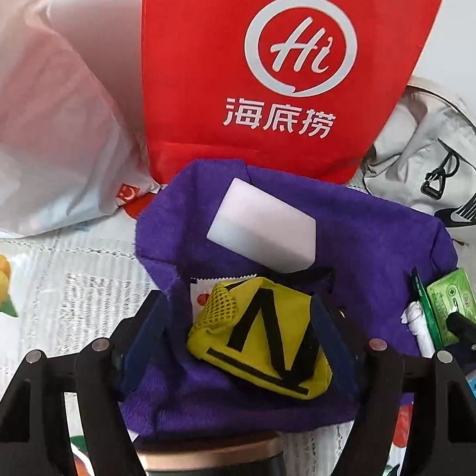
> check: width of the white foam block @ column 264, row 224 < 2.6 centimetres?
no
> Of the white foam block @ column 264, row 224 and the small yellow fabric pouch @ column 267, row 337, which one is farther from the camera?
the white foam block
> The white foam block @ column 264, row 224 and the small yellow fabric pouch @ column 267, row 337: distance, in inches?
about 3.2 inches
